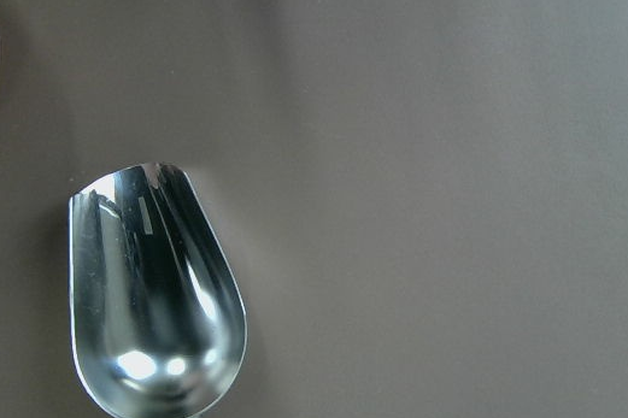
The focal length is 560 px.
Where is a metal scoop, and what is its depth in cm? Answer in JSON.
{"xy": [159, 321], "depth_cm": 32.0}
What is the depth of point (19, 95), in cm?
33.4
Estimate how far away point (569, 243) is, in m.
0.35
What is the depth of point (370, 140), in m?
0.34
